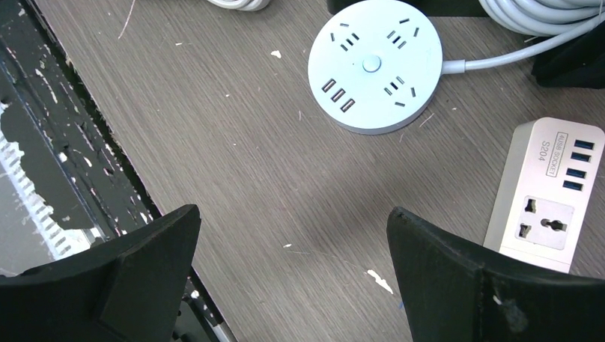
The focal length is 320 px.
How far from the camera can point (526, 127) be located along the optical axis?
0.254m

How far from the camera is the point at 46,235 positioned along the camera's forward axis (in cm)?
35.2

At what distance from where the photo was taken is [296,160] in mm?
307

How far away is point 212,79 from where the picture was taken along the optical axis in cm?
32.4

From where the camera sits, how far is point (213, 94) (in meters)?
0.324

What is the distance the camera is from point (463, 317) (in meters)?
0.082

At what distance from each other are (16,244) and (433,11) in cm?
49.7

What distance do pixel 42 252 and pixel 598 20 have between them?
1.777 feet

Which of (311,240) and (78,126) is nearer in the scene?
(311,240)

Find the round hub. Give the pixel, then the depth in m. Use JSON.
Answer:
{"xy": [374, 63], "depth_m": 0.263}

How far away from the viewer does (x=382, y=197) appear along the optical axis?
0.292 meters

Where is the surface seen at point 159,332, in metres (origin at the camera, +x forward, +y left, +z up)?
(0.107, 0.048, -0.054)

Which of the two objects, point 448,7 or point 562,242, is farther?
point 448,7

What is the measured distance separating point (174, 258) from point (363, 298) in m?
0.218

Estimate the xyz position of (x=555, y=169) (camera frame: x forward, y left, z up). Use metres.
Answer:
(0.241, -0.188, 0.001)

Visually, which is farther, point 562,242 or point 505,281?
point 562,242

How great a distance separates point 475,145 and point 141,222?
33.1 centimetres

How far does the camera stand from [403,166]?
0.290 meters
